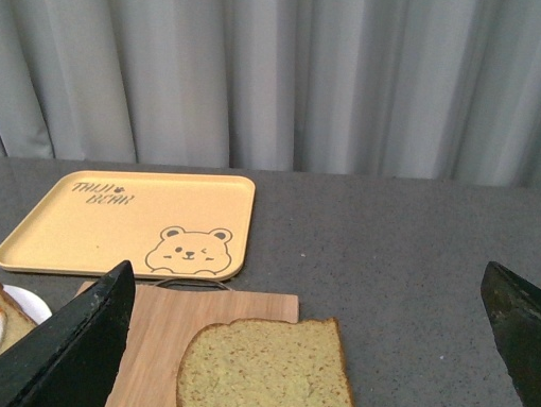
Operator: How far does the plate seen at column 32, row 304 sit from the gripper fingertips? (in metres)
Robot: 0.416
